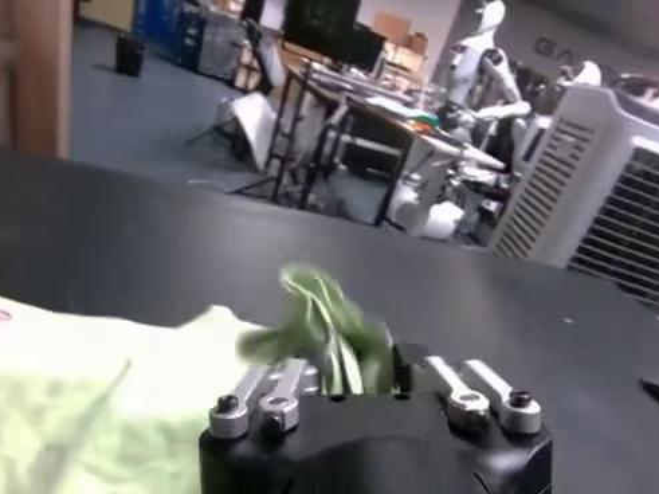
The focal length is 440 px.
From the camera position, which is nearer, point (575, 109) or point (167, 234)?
point (167, 234)

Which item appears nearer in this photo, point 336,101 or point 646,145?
point 646,145

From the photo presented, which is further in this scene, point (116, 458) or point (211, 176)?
point (211, 176)

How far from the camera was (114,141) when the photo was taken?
285.7cm

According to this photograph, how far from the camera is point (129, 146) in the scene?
2847 millimetres

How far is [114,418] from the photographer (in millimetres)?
244

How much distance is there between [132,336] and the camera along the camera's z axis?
1.018ft

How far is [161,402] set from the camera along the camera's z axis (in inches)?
10.32

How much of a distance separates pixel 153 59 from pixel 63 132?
542.7 cm

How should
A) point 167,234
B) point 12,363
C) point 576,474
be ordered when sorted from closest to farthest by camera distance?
point 12,363, point 576,474, point 167,234

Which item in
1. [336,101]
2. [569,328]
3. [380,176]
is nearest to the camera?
[569,328]

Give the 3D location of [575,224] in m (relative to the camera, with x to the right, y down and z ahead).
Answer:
(0.704, -0.063, 1.235)

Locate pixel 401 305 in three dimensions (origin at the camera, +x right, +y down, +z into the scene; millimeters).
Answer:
(81, 64, 486)

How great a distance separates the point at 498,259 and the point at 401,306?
305mm

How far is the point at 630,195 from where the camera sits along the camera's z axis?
3.900ft

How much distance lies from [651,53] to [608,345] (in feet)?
25.976

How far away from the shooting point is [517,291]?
62.3 cm

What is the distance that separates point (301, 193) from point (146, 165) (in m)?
1.003

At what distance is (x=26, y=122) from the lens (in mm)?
993

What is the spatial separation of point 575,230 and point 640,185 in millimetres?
203

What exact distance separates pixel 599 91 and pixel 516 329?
1067 millimetres

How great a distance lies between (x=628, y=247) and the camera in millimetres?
1248

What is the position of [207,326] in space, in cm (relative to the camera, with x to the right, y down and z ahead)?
(-9.3, 6.1, 34.0)
